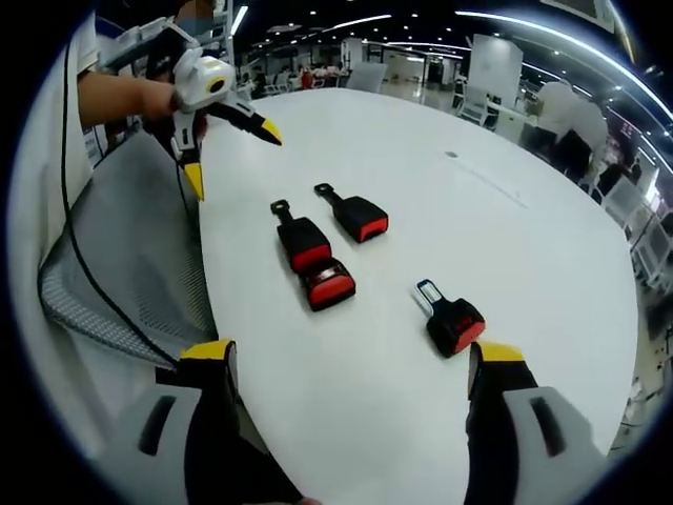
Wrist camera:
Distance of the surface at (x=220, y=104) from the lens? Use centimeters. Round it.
The range from the camera to the surface at (x=220, y=104) is 23 centimeters.
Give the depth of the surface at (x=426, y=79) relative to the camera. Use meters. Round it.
The z-distance from the camera to the surface at (x=426, y=79) is 2.87 meters.
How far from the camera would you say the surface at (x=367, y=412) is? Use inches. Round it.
The depth of the surface at (x=367, y=412) is 6 inches.
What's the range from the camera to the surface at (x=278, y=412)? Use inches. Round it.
The range from the camera to the surface at (x=278, y=412) is 6 inches.
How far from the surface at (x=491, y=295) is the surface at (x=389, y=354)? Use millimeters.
Going straight from the surface at (x=389, y=354) to the surface at (x=491, y=295) covers 160 millimeters.
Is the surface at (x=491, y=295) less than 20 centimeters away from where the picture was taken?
No.
